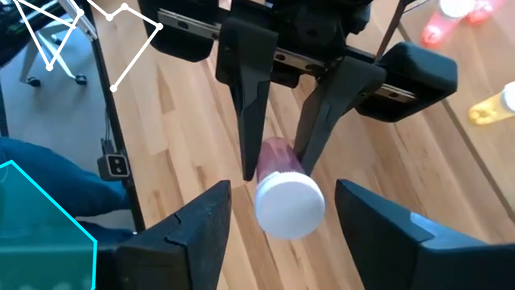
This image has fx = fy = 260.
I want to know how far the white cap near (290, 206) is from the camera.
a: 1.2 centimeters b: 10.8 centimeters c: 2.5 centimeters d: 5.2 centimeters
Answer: b
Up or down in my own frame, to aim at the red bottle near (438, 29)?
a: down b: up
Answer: b
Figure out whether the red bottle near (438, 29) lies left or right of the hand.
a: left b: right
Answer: b
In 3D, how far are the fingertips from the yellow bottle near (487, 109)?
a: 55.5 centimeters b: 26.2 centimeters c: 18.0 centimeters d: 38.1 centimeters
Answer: b
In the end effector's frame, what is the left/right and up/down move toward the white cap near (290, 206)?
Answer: 0.1 centimeters right, 0.6 centimeters down
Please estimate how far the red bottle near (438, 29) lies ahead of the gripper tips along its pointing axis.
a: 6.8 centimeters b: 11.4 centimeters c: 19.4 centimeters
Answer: c
